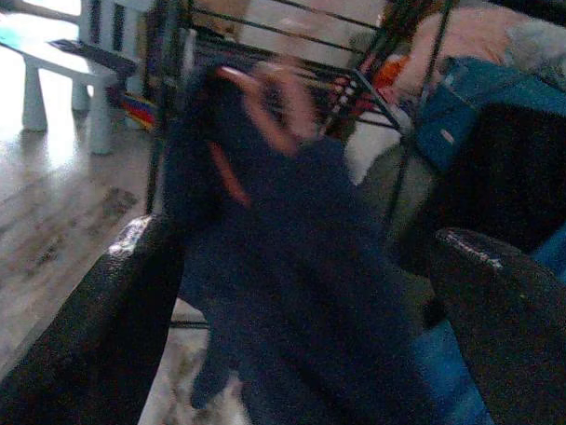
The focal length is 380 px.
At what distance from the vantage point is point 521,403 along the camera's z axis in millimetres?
67

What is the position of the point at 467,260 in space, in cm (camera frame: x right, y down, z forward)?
(4.1, 1.1, 8.3)

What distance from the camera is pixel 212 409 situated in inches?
30.62

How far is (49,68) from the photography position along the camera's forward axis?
1.11m

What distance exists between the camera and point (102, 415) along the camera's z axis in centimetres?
6.2

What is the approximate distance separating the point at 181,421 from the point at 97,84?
96.0 cm

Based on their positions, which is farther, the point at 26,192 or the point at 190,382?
the point at 26,192

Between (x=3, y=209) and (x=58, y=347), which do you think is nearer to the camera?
(x=58, y=347)

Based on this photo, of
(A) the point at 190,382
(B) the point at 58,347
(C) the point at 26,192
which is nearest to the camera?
(B) the point at 58,347

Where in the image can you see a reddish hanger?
(262, 112)

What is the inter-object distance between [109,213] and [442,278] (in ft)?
3.68

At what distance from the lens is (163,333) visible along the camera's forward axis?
0.09m

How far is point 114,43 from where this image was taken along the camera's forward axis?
49.09 inches

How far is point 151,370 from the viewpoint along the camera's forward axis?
0.08 meters

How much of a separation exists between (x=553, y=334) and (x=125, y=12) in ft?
4.62

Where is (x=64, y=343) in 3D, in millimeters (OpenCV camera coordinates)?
(-33, 20, 57)

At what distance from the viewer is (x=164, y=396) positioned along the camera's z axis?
0.77 metres

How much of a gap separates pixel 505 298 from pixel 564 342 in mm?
12
